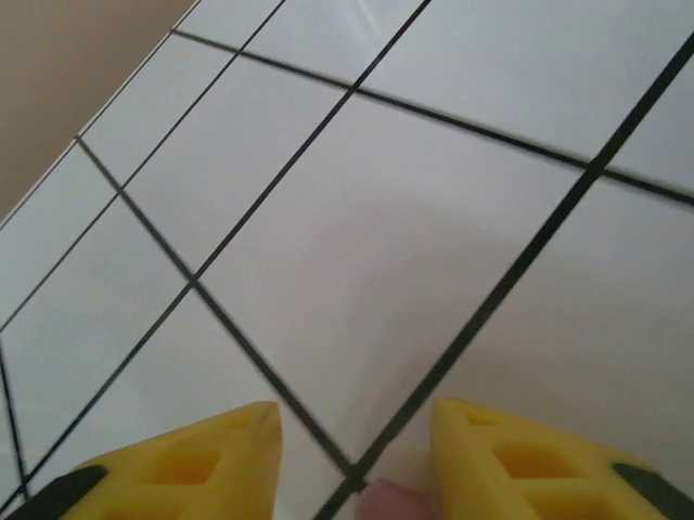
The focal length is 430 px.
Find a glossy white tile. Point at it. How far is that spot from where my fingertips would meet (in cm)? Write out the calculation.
Where the fingertips would meet: pixel (356, 422), depth ~ 9.3 cm
Glossy white tile: pixel (553, 73), depth ~ 13.0 cm
Forward = object depth - fingertip depth = 13.0 - 9.3 = 3.7 cm
Right of the fingertips ~ 6.1 cm
Down from the fingertips ~ -9.3 cm
Total distance = sqrt(forward**2 + right**2 + down**2) = sqrt(3.7**2 + 6.1**2 + (-9.3)**2) = 11.7 cm
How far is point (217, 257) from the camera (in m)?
0.167
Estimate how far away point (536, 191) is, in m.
0.116
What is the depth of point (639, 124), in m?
0.110
